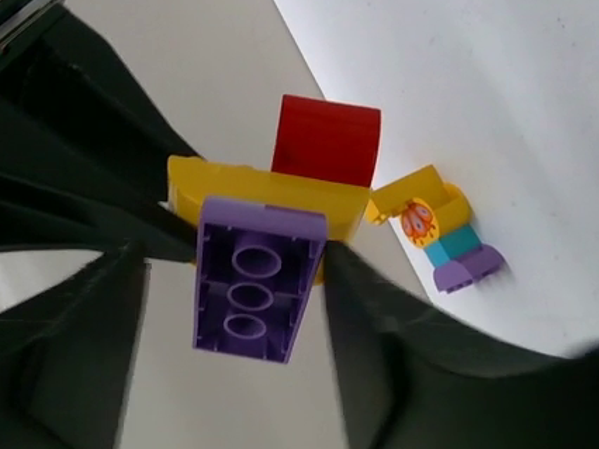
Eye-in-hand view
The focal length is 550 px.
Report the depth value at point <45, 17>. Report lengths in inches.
6.6 in

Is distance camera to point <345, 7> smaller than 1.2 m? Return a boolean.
true

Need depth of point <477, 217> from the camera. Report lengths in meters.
0.446 m

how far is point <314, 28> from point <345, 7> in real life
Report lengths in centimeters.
7.5 cm

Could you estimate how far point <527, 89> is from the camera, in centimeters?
33.9 cm

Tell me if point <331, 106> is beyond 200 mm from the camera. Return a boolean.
false

